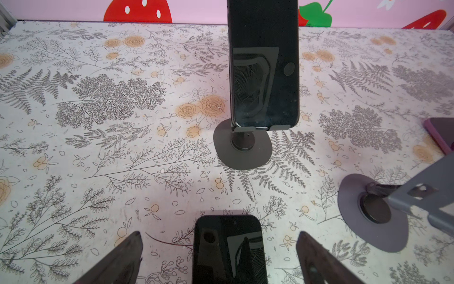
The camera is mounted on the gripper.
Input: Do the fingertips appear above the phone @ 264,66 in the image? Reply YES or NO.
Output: NO
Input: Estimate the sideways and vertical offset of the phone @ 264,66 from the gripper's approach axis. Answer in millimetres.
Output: right 41 millimetres; up 84 millimetres
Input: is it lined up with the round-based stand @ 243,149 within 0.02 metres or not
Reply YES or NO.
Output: NO
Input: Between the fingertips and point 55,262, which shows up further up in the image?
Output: the fingertips
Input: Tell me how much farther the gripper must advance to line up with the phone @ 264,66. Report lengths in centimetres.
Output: 10.7 centimetres
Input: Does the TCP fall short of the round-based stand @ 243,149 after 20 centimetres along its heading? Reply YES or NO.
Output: NO
